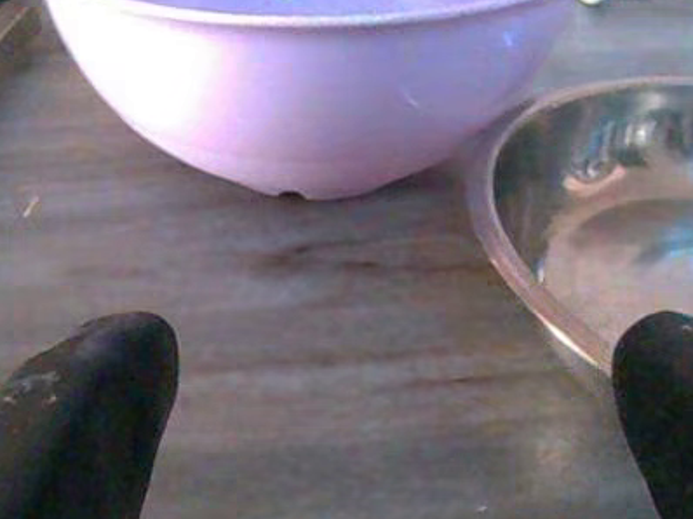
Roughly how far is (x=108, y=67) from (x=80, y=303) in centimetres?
5.5

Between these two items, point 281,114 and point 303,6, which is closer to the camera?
point 281,114

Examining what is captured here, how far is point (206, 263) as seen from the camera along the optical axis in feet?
0.584

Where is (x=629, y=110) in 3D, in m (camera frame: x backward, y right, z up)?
(-0.198, 0.079, 0.042)

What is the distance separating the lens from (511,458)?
0.439 feet

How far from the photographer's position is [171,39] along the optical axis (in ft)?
0.455

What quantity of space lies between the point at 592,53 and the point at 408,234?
15.5cm

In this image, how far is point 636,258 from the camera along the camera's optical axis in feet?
0.587

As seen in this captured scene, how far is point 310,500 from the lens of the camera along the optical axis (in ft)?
0.412

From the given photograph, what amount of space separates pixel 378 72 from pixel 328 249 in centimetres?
5.5

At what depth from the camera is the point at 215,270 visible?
0.176 meters

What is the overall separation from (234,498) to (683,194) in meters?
0.149

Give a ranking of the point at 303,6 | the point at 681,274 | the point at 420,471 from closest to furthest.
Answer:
the point at 420,471 → the point at 681,274 → the point at 303,6

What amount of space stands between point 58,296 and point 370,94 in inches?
3.47

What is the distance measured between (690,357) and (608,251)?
0.102 meters

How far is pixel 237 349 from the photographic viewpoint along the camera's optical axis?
6.11 inches

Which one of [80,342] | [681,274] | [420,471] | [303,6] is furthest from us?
[303,6]

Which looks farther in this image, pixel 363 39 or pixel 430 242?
pixel 430 242

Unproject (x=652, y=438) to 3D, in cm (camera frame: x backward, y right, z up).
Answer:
(-8.8, 3.9, -2.3)

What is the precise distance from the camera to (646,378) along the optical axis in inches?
3.53

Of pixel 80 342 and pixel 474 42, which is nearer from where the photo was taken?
pixel 80 342

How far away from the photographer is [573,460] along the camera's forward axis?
0.134 metres

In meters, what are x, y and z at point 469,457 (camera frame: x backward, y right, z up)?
(-0.134, 0.024, -0.039)
